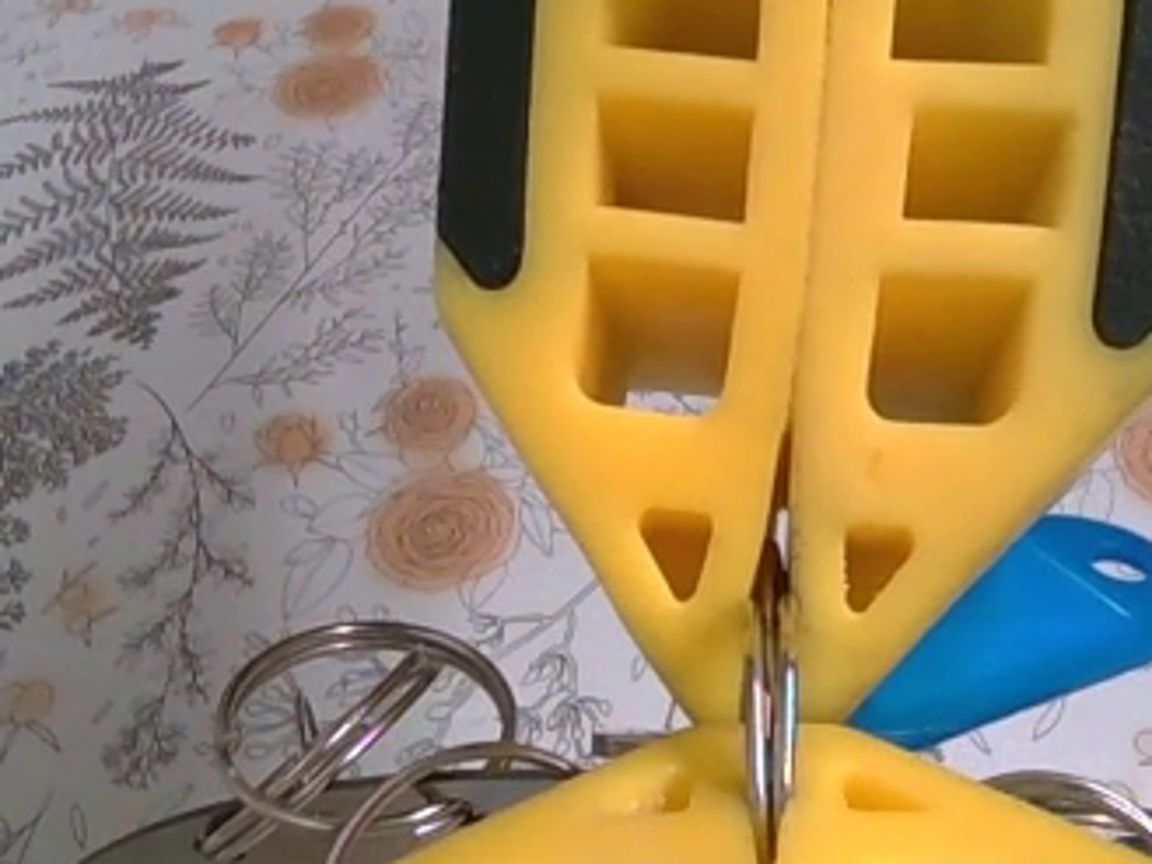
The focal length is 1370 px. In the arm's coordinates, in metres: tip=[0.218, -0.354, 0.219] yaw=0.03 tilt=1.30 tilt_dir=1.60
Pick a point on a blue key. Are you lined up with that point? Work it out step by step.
Blue key: pixel (1087, 603)
Where the gripper would land if lowered vertically: (762, 791)
Gap right in the picture ≈ 0.030 m
Gap up in the picture ≈ 0.028 m
Picture right, in the arm's axes = (cos(yaw), sin(yaw)) = (cos(0.03), sin(0.03)) = (1.000, 0.030)
Picture up, in the arm's axes = (-sin(yaw), cos(yaw)) = (-0.030, 1.000)
Move = gap right × picture right + gap up × picture up = 0.030 × (1.000, 0.030) + 0.028 × (-0.030, 1.000) = (0.029, 0.029) m
Goal = tip + move = (0.218, -0.354) + (0.029, 0.029) = (0.247, -0.325) m
Distance to move = √(0.029² + 0.029²) = 0.041 m
Lined up (within 0.02 m)? 0.041 ≥ 0.02, so no
